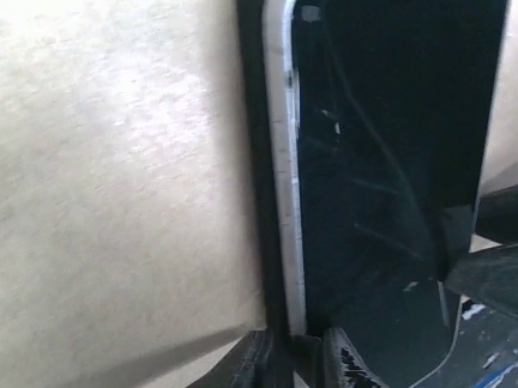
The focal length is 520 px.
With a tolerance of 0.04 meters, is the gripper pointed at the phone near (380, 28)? no
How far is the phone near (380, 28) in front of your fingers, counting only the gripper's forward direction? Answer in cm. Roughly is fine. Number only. 3
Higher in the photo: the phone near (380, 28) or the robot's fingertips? the phone near (380, 28)
